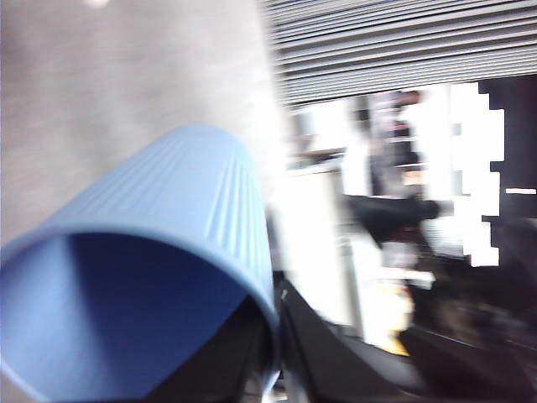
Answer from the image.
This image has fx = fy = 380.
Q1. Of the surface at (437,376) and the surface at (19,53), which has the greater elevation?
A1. The surface at (437,376)

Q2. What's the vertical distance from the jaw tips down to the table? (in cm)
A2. 19.5 centimeters

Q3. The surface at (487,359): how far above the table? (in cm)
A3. 27.4 centimeters

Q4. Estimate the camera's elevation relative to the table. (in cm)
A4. 23.6 centimeters

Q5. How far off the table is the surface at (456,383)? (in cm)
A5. 25.6 centimeters

